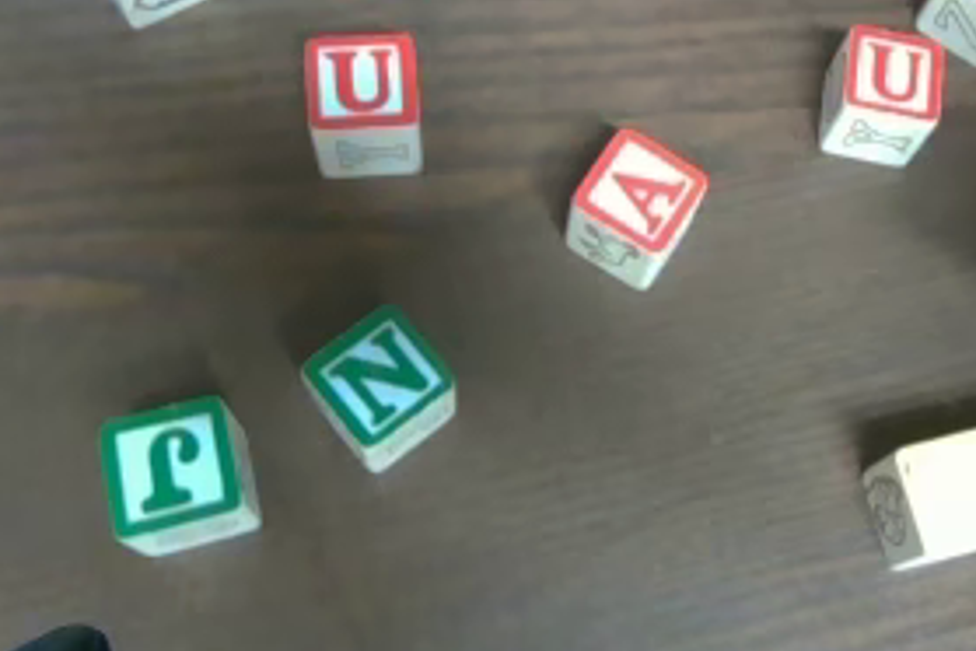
**Question:** Would a left-to-right scan of this photo reach the green block @ column 379, row 376 before the cube @ column 176, row 460?
**Answer:** no

**Question:** To drag a cursor across this photo from the green block @ column 379, row 376 to the cube @ column 176, row 460, which way would you move the mouse, right or left?
**Answer:** left

